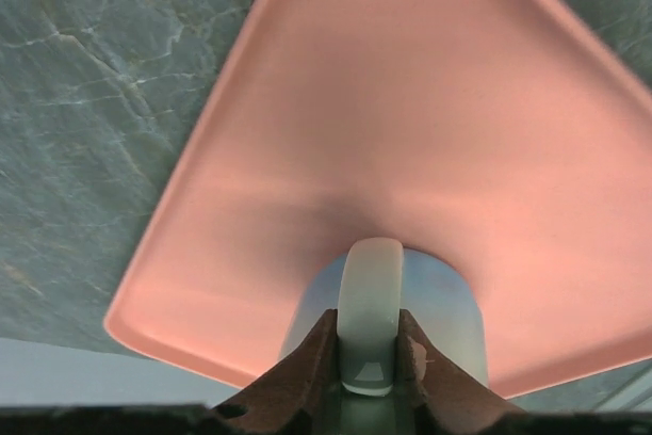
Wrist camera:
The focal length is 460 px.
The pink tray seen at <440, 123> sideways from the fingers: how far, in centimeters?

Right 2.3 cm.

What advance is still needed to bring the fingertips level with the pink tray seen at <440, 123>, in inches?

Approx. 1.7 in.

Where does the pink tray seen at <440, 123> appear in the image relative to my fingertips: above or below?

Above.

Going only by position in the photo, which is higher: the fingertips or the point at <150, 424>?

The fingertips.

